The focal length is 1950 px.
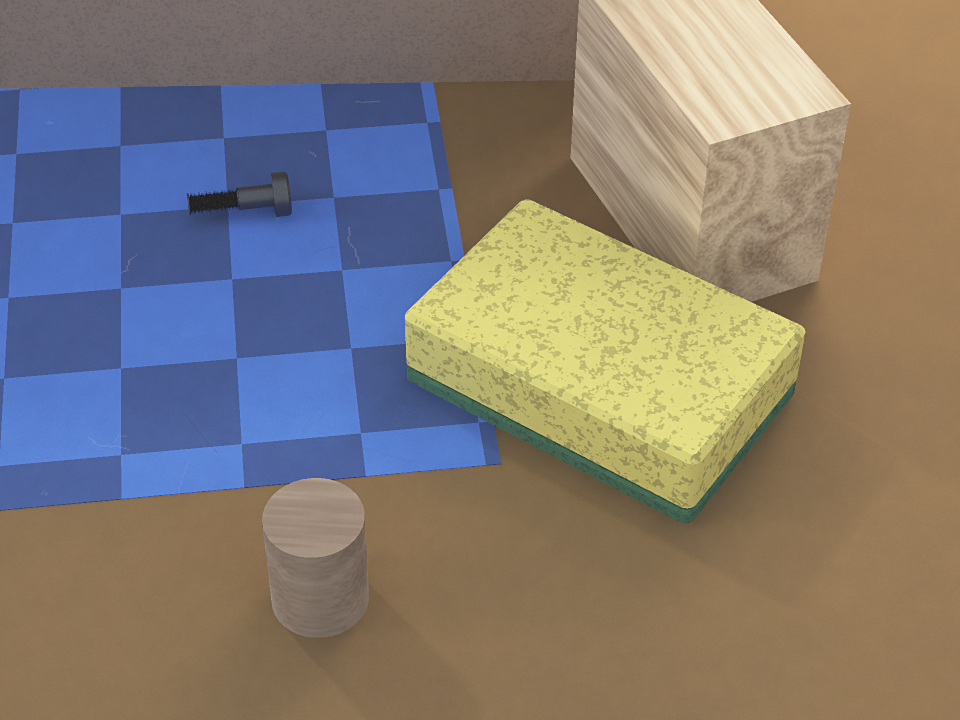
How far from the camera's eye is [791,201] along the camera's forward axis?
616mm

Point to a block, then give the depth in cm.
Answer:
[708,138], 58.4 cm

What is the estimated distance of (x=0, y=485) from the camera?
1.921 feet

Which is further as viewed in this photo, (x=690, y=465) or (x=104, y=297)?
(x=104, y=297)

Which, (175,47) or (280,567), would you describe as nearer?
(280,567)

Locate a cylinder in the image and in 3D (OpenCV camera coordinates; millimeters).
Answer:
(316,557), at (-44, 53, 522)

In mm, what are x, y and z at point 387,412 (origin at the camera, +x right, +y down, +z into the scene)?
(-29, 16, 607)

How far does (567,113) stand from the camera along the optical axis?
70.9 centimetres

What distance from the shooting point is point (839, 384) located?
2.025 ft

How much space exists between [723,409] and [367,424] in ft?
0.366

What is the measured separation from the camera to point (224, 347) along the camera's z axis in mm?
626

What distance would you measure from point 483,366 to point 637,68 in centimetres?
10.9

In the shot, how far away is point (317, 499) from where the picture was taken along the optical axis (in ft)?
1.758

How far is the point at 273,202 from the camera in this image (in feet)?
2.174

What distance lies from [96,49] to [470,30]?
0.135 meters

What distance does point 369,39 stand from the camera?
706 mm

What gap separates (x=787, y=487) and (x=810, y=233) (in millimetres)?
91

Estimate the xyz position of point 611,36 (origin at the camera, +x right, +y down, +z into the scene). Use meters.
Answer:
(0.042, -0.104, 0.626)
